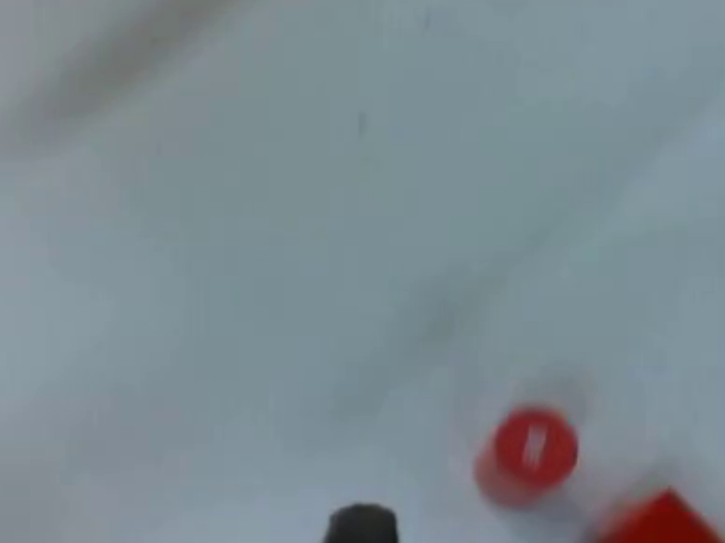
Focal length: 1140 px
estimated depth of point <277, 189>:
48 centimetres.
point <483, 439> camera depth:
45 centimetres.
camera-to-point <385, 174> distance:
48 centimetres.
